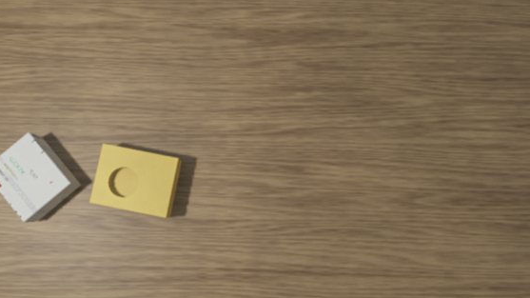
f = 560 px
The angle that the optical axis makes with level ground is 83 deg.
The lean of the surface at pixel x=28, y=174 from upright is 90 deg.
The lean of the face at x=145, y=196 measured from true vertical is 90 deg.
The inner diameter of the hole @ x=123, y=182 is 2.9 cm.
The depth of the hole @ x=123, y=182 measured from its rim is 1.2 cm.
